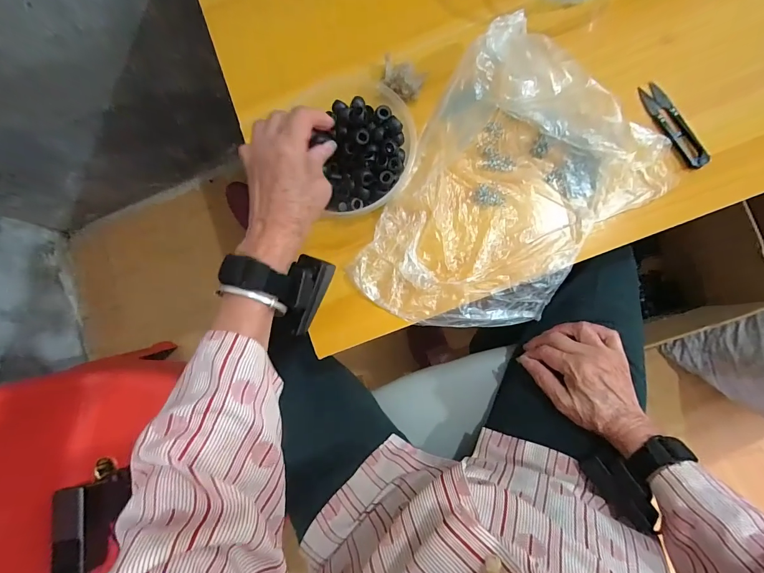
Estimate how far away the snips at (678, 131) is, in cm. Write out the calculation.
Edges: (640, 87), (698, 169)
Physical size: about 10.4 cm
Size in pixels = sqrt((698 - 640)^2 + (169 - 87)^2) = 100 px
Focal length: about 360 px
Depth = focal length * physical size / size in pixels = 360 * 10.4 / 100 = 37.4 cm
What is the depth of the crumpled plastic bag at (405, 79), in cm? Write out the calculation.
Edges: (384, 61), (419, 93)
Physical size: about 5.2 cm
Size in pixels = sqrt((419 - 384)^2 + (93 - 61)^2) = 47 px
Depth = focal length * physical size / size in pixels = 360 * 5.2 / 47 = 39.8 cm
